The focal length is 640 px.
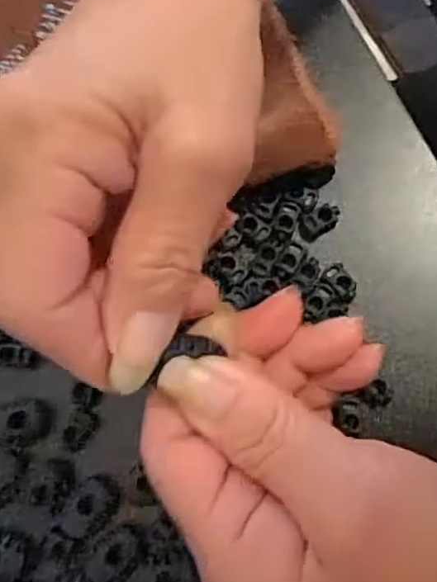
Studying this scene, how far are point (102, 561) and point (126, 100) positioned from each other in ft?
0.57

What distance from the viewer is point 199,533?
16.9 centimetres

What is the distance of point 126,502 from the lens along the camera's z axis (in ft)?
0.83

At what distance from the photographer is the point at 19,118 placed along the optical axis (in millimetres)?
139

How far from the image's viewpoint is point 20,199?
0.465ft

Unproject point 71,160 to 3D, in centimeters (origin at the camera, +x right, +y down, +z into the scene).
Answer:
(-3.2, -2.9, 14.3)

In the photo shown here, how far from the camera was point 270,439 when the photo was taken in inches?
6.52

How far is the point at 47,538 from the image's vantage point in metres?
0.25

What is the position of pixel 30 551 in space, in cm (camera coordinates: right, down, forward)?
(-6.8, 9.6, 24.7)

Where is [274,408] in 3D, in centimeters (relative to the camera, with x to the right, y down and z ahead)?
(1.5, 3.1, 17.0)

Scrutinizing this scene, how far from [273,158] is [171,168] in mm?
106

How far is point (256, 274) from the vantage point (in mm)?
258

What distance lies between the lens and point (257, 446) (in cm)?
16.7

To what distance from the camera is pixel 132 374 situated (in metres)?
0.17

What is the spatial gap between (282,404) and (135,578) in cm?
11.3

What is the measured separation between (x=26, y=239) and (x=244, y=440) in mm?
74
